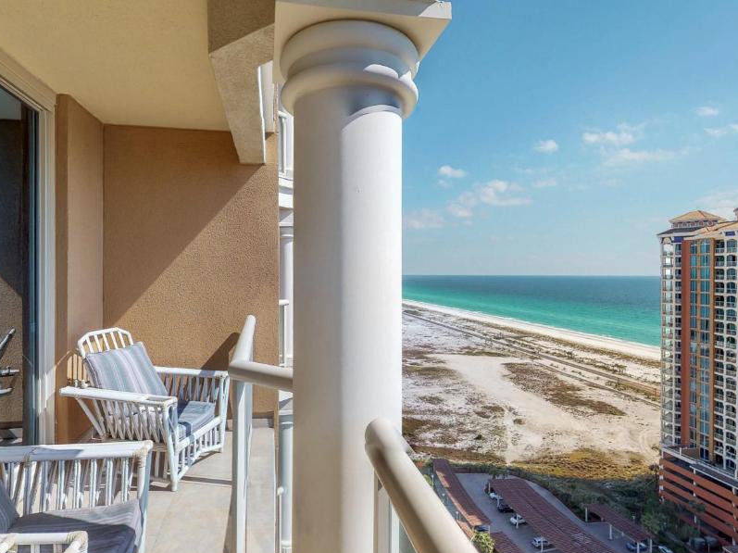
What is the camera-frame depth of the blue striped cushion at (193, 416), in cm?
282.0
